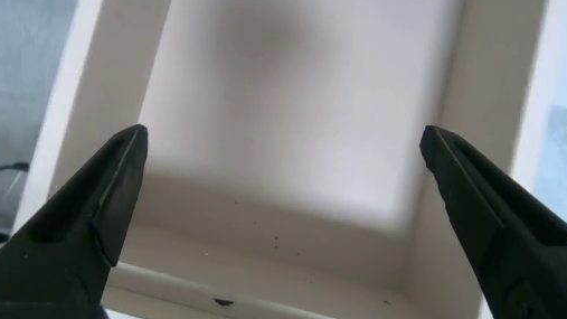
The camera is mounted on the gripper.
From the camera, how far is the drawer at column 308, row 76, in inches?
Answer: roughly 16 in
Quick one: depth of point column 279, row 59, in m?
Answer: roughly 0.42 m
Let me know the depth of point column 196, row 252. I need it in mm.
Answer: roughly 332 mm
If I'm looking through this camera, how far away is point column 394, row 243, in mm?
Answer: roughly 413 mm
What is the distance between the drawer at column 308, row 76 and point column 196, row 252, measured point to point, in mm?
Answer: roughly 225 mm
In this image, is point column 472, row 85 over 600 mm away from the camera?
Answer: no
